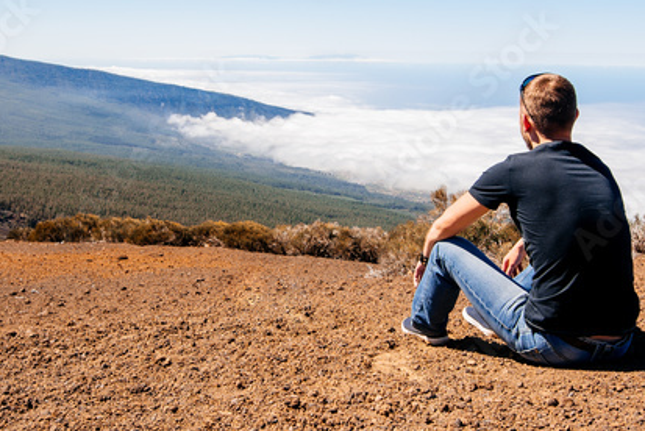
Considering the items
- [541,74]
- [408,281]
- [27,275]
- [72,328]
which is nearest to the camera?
[541,74]

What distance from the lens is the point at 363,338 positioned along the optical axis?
193 inches

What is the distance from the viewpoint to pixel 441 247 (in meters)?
4.31

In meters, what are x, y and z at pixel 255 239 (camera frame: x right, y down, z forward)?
(-1.27, 0.40, 11.65)

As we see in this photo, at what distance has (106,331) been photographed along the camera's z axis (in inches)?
206

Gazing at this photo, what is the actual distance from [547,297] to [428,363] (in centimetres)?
94

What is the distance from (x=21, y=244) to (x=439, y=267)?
1024 cm

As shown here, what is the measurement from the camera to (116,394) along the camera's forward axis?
3.96 metres

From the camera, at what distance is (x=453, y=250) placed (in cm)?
424

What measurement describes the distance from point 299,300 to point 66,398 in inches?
104

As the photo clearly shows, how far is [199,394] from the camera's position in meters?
3.92

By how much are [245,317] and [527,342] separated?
8.07 ft

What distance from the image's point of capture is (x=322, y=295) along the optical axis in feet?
20.9

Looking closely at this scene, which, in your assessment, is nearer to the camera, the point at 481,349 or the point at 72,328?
the point at 481,349

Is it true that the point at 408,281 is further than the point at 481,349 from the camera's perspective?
Yes

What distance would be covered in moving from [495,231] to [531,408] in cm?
525

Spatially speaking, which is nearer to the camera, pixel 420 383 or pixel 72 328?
pixel 420 383

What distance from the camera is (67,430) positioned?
11.5ft

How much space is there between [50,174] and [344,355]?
262 ft

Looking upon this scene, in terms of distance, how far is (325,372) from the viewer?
4.22 m

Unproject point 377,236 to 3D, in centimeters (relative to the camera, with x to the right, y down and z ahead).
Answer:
(83, 29, 1009)

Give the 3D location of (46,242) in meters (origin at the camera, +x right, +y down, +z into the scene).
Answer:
(-5.63, 0.52, 12.56)

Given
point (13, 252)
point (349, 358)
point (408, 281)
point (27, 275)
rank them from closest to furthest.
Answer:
point (349, 358)
point (408, 281)
point (27, 275)
point (13, 252)
